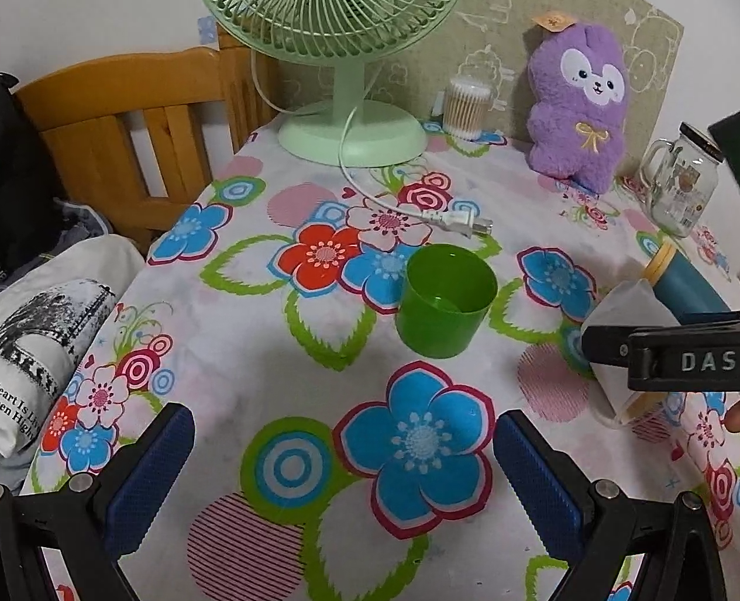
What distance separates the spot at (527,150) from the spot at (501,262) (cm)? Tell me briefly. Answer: Just about 25.5 cm.
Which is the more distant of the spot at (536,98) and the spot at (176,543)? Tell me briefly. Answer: My answer is the spot at (536,98).
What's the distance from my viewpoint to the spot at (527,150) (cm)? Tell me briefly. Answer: Looks like 42.1 cm.
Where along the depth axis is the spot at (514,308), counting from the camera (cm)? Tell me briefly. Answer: Roughly 23.7 cm from the viewpoint.
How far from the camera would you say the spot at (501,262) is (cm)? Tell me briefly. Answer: The spot at (501,262) sits about 26.7 cm away.
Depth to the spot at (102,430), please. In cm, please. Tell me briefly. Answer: Maybe 15.4 cm.
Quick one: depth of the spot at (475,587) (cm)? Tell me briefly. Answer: The spot at (475,587) sits about 12.4 cm away.
